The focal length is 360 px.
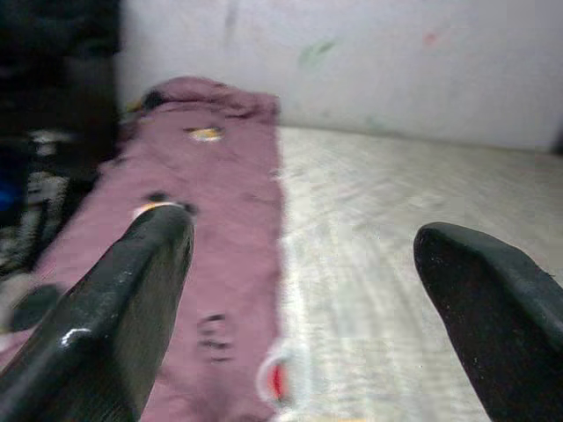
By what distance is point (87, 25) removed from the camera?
87.9 centimetres

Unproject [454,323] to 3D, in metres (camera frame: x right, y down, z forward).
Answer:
(0.041, 0.027, 0.085)

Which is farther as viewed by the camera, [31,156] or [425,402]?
[31,156]

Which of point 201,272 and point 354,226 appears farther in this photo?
point 354,226

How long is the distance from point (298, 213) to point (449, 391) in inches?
18.81

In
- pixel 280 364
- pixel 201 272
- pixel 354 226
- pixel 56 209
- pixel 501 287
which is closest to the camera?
pixel 501 287

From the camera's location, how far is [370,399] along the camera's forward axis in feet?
1.549

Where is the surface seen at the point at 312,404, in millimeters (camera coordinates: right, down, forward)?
(39, 251, 456)

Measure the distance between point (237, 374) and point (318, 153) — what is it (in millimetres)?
875

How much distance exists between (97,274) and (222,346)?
45.0 cm

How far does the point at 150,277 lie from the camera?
7.0 centimetres

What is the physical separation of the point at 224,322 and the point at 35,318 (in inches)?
10.10

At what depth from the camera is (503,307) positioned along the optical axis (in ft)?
0.218

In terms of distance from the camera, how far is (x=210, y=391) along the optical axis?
0.394 metres

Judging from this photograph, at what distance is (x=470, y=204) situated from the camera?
3.353 ft

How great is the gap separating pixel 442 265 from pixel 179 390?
1.223ft

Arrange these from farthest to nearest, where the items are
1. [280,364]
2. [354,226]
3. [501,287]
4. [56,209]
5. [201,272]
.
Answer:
[56,209], [354,226], [201,272], [280,364], [501,287]

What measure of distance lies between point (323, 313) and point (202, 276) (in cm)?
20.9

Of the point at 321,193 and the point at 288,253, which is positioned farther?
the point at 321,193

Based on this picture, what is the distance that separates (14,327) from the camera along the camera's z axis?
1.581ft

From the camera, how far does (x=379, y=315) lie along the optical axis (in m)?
0.604

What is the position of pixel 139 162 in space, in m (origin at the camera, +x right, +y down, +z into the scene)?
(-0.366, -0.122, 0.913)

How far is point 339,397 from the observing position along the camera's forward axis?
469 millimetres
